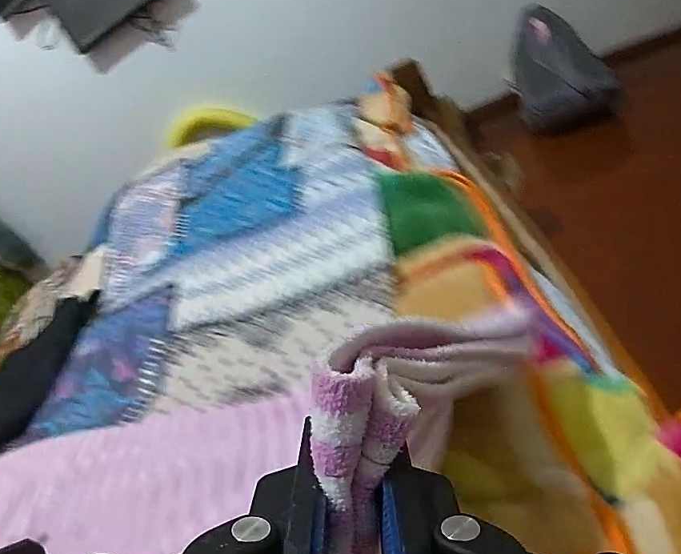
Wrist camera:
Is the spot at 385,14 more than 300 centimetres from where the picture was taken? No.
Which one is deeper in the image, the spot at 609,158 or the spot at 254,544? The spot at 609,158.
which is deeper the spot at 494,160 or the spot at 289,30 The spot at 289,30.
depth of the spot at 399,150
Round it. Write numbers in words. Sixty-six centimetres.
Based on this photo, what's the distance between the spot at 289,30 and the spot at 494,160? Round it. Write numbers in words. Eighty-six centimetres.
